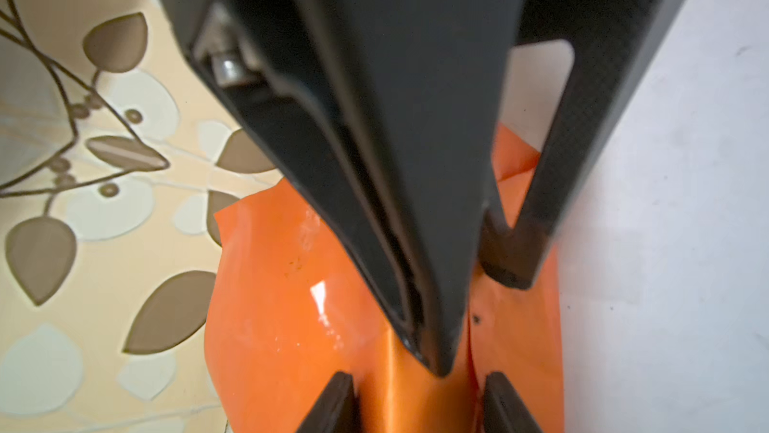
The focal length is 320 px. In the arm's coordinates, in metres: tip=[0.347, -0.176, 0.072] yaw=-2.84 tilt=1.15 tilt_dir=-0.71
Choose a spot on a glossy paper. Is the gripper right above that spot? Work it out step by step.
Glossy paper: at (284, 319)
Where the gripper would land: (417, 393)
Gap right in the image ≈ -0.068 m
Gap up in the image ≈ 0.024 m
Image right, in the arm's axes = (cos(yaw), sin(yaw)) = (cos(-2.84), sin(-2.84)) = (-0.955, -0.297)
Image up, in the arm's axes = (-sin(yaw), cos(yaw)) = (0.297, -0.955)
Move = gap right × image right + gap up × image up = -0.068 × (-0.955, -0.297) + 0.024 × (0.297, -0.955) = (0.072, -0.003) m
Target = tip + move = (0.347, -0.176) + (0.072, -0.003) = (0.419, -0.179) m
Distance to move = √(0.072² + (-0.003)²) = 0.072 m
Lined up (within 0.02 m)? 0.072 ≥ 0.02, so no
